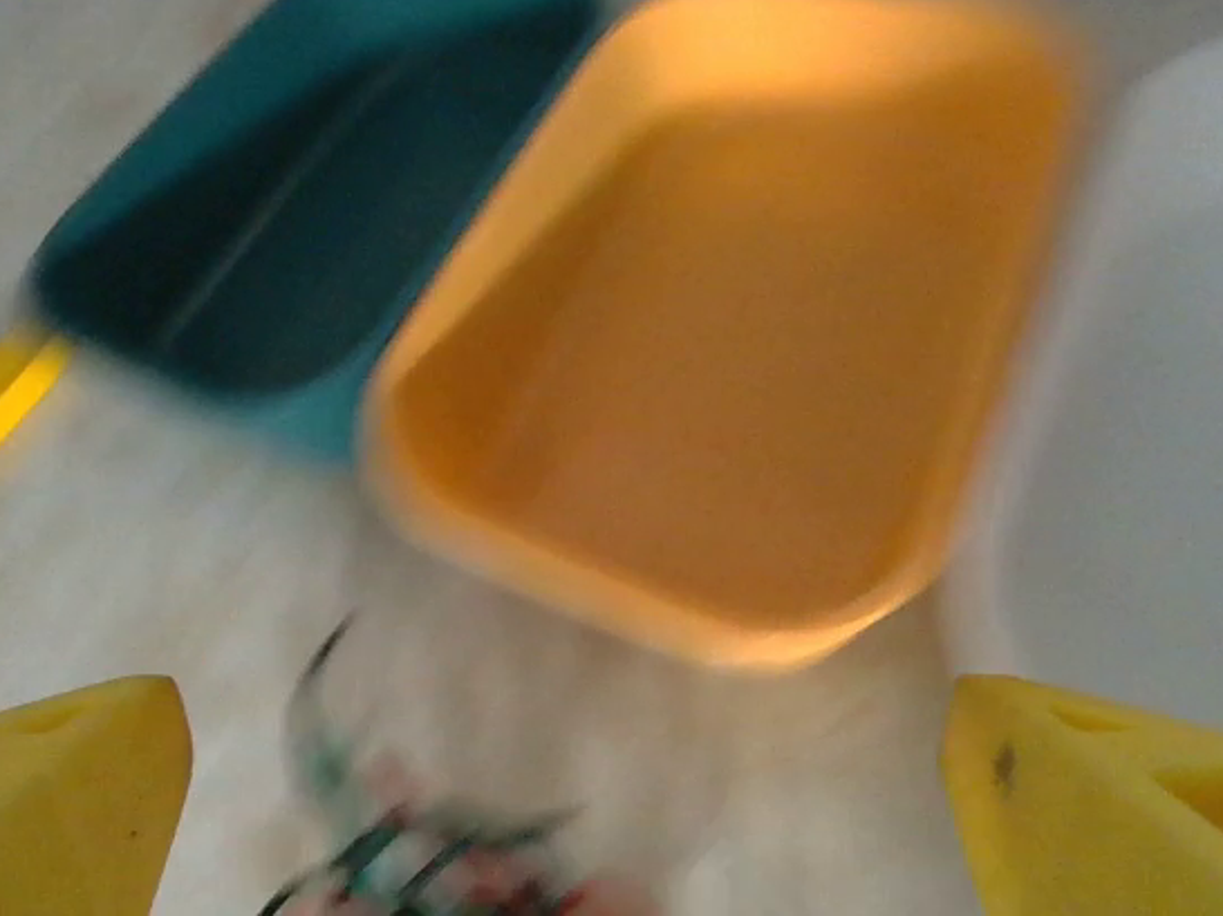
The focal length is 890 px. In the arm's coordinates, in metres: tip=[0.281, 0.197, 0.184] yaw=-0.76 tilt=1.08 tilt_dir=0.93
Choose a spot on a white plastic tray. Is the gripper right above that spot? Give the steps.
White plastic tray: pixel (1114, 567)
Where the gripper would land: (709, 891)
Gap right in the picture ~ 0.124 m
Gap up in the picture ~ 0.077 m
Picture right, in the arm's axes = (cos(yaw), sin(yaw)) = (cos(-0.76), sin(-0.76)) = (0.725, -0.689)
Picture up, in the arm's axes = (-sin(yaw), cos(yaw)) = (0.689, 0.725)
Move = gap right * picture right + gap up * picture up = 0.124 * (0.725, -0.689) + 0.077 * (0.689, 0.725) = (0.143, -0.030) m
New position = tip + move = (0.281, 0.197) + (0.143, -0.030) = (0.424, 0.167) m
Length of the move = sqrt(0.143**2 + (-0.030)**2) = 0.146 m
Lined up (within 0.02 m)? 0.146 >= 0.02, so no
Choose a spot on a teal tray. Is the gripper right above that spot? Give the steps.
Teal tray: pixel (249, 256)
Where the gripper would land: (709, 891)
Gap right in the picture ~ -0.178 m
Gap up in the picture ~ 0.256 m
Picture right, in the arm's axes = (cos(yaw), sin(yaw)) = (cos(-0.76), sin(-0.76)) = (0.725, -0.689)
Picture up, in the arm's axes = (-sin(yaw), cos(yaw)) = (0.689, 0.725)
Move = gap right * picture right + gap up * picture up = -0.178 * (0.725, -0.689) + 0.256 * (0.689, 0.725) = (0.047, 0.308) m
New position = tip + move = (0.281, 0.197) + (0.047, 0.308) = (0.328, 0.505) m
Length of the move = sqrt(0.047**2 + 0.308**2) = 0.312 m
Lined up (within 0.02 m)? 0.312 >= 0.02, so no
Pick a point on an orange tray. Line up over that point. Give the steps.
Orange tray: pixel (682, 399)
Where the gripper would land: (709, 891)
Gap right in the picture ~ 0.007 m (as if seen from straight overhead; perspective puts the point's pixel left of the landing spot)
Gap up in the picture ~ 0.151 m
Picture right, in the arm's axes = (cos(yaw), sin(yaw)) = (cos(-0.76), sin(-0.76)) = (0.725, -0.689)
Picture up, in the arm's axes = (-sin(yaw), cos(yaw)) = (0.689, 0.725)
Move = gap right * picture right + gap up * picture up = 0.007 * (0.725, -0.689) + 0.151 * (0.689, 0.725) = (0.109, 0.105) m
New position = tip + move = (0.281, 0.197) + (0.109, 0.105) = (0.390, 0.302) m
Length of the move = sqrt(0.109**2 + 0.105**2) = 0.151 m
Lined up to begin with (within 0.02 m)? 0.151 >= 0.02, so no
